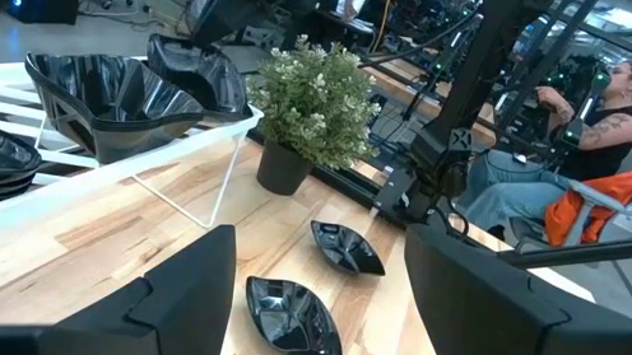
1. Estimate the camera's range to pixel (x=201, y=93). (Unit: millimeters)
360 mm
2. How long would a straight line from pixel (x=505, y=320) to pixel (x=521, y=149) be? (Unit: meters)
2.300 m
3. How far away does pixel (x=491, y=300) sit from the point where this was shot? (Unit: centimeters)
7.3 cm
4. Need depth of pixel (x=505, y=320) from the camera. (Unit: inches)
2.7 in
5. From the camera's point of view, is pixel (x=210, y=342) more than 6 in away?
no
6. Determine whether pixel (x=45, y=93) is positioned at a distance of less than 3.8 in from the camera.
no
